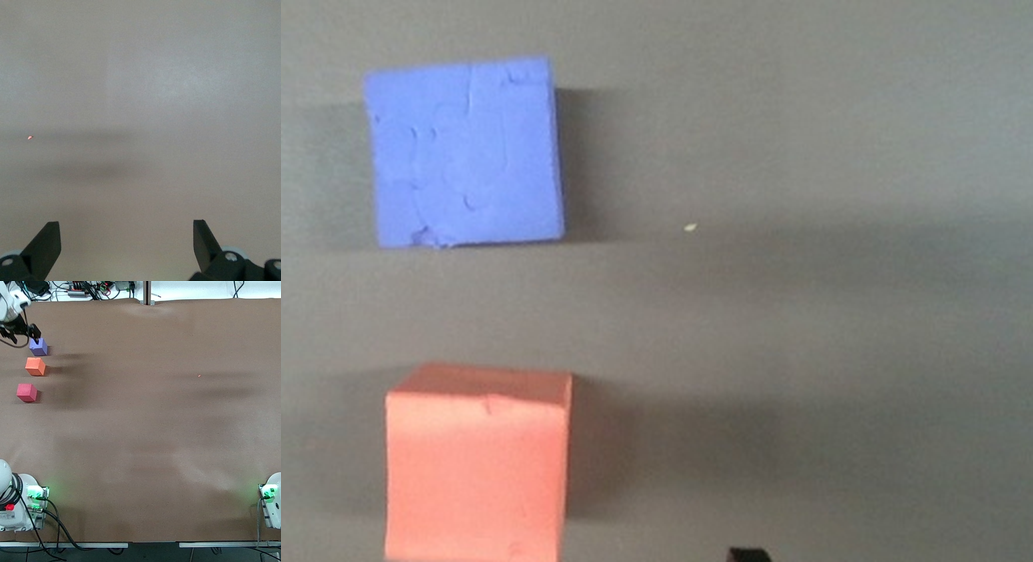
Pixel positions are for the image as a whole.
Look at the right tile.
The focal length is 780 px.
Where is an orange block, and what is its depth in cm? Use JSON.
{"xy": [478, 466], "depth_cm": 26.7}
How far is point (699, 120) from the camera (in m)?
0.307
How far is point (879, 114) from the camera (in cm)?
30.4
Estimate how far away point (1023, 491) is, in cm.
31.9
